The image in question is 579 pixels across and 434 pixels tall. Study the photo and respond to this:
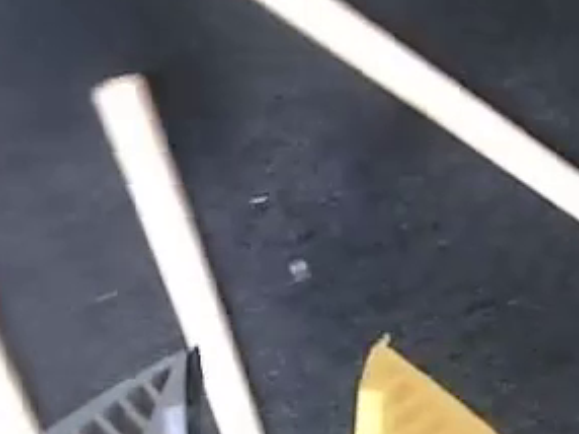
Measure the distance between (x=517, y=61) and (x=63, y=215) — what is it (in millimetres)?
73

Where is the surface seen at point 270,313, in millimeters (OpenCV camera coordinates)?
(-3, 16, 155)

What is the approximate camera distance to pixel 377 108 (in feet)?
0.460

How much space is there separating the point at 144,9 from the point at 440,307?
0.228 ft

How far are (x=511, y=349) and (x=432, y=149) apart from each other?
0.042 metres

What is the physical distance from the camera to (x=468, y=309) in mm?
158

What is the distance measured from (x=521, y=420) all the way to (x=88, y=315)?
0.080 metres

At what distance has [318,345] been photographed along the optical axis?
0.159 m

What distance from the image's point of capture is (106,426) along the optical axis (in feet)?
0.363

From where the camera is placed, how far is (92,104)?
0.136 meters

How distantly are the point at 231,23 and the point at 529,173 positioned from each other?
53 millimetres

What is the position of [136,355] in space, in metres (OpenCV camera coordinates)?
(-0.026, 0.024, 0.156)

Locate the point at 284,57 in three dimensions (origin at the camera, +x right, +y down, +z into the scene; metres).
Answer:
(-0.001, -0.023, 0.135)

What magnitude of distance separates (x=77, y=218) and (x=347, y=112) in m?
0.045

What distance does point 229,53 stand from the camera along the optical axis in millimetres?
134

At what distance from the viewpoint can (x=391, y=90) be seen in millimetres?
139

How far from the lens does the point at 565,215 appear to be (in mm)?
151

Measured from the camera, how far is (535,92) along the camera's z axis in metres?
0.141
